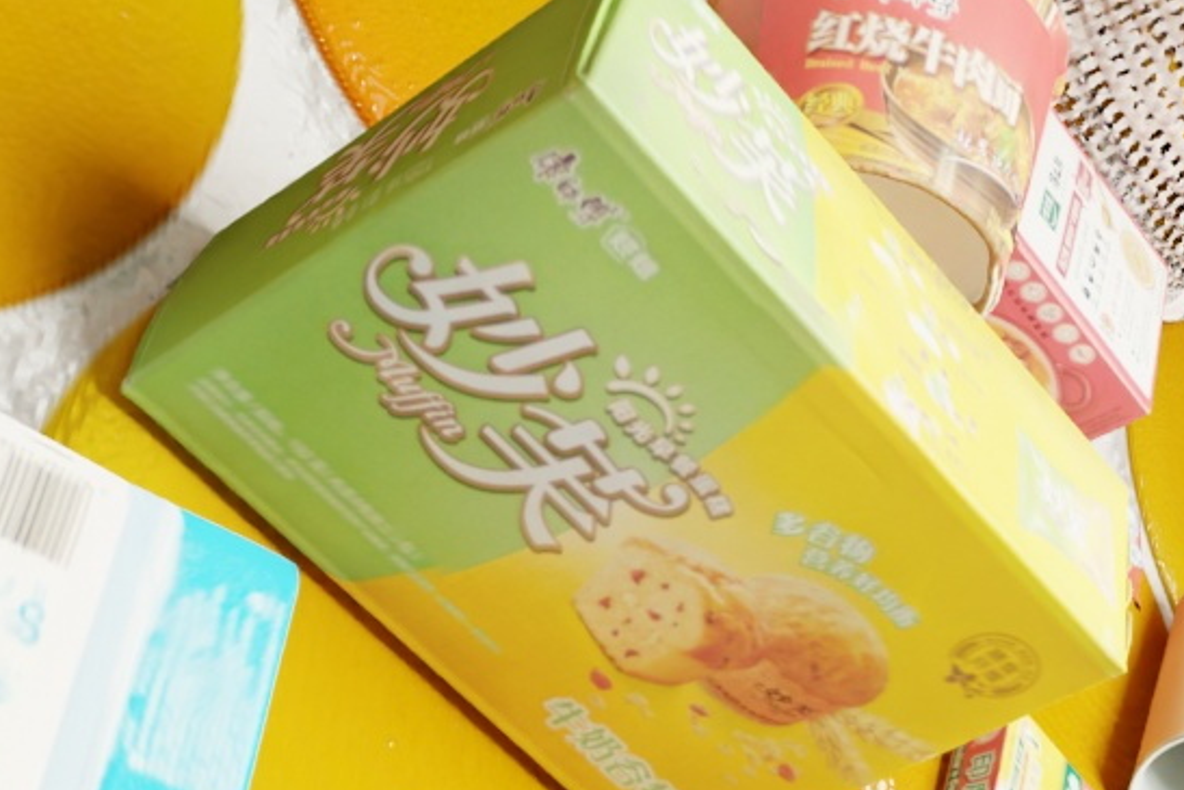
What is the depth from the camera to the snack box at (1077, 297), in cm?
88.8
